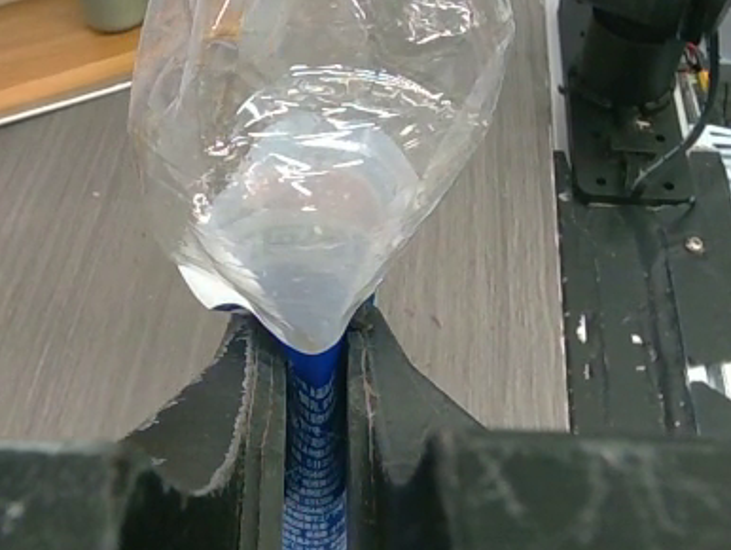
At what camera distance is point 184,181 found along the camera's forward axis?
0.328ft

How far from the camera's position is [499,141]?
0.49 metres

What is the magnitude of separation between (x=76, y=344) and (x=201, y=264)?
0.34m

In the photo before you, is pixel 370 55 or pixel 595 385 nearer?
pixel 370 55

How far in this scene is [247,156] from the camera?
0.322 ft

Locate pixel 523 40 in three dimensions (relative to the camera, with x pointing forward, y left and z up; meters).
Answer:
(0.547, -0.117, 0.174)

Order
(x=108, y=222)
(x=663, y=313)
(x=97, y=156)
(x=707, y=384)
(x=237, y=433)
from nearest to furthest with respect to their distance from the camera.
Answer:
(x=237, y=433), (x=707, y=384), (x=663, y=313), (x=108, y=222), (x=97, y=156)

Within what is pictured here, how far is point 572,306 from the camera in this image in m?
0.42

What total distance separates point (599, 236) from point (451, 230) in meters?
0.09

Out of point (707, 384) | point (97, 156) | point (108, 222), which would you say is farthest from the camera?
point (97, 156)

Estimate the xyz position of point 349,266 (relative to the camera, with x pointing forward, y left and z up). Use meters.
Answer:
(0.102, 0.002, 0.001)

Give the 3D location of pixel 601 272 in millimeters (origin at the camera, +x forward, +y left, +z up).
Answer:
(431, -134, 2)

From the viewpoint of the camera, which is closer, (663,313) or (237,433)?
(237,433)

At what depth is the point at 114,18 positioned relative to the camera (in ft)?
1.73

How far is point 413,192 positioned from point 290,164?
18 millimetres

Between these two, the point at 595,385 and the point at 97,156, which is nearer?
the point at 595,385

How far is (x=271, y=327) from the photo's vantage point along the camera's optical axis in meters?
0.11

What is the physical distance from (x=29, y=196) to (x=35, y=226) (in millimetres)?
27

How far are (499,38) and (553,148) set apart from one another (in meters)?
0.40

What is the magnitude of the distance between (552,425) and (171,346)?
0.671 feet

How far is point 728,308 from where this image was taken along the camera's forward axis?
1.364 ft

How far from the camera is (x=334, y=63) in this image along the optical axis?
0.10m

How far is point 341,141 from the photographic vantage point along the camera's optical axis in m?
0.10
